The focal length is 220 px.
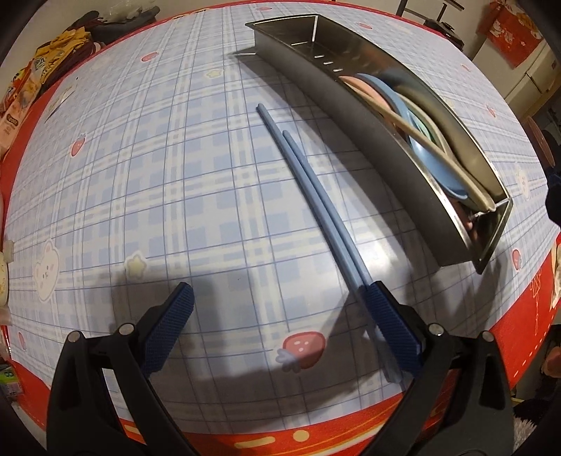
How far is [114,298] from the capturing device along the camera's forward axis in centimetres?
11.2

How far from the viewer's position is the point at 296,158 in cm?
14.2

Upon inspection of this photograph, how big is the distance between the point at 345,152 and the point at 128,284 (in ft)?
0.590

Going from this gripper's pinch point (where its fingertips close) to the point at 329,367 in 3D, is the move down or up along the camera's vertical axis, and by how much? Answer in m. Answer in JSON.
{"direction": "down", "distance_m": 0.051}

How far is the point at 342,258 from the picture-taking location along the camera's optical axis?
125 mm

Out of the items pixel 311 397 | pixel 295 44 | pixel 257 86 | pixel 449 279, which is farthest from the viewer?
pixel 295 44

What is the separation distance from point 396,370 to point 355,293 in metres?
0.066

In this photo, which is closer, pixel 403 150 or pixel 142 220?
pixel 403 150

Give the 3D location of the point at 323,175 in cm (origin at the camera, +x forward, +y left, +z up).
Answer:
(14.1, -2.8, 3.3)

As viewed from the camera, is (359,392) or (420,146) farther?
(420,146)

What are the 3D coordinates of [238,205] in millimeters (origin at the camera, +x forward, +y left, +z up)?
(133, 26, 13)

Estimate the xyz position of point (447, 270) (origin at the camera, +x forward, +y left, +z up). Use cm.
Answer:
(12.4, -12.5, -3.4)

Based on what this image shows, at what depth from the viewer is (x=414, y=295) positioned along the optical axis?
4.71 inches

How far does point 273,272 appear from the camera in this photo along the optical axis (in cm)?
12.2

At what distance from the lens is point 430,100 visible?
0.131m

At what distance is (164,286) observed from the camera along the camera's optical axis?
11.7cm

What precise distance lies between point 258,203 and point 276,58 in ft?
0.476

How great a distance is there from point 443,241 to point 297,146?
0.119 m

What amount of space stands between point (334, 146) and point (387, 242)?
0.078 metres

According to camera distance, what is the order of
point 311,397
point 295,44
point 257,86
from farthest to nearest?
1. point 295,44
2. point 257,86
3. point 311,397

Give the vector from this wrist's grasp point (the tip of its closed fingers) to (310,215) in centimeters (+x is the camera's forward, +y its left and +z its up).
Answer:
(0.2, -1.9, 4.1)

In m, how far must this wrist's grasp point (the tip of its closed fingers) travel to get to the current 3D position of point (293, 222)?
0.037

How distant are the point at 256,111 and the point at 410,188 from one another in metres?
0.128

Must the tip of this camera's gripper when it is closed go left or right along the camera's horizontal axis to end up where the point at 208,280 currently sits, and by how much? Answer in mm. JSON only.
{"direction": "left", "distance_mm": 42}

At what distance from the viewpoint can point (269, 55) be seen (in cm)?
16.6

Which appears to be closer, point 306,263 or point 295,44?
point 306,263

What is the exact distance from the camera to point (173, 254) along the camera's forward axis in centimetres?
12.3
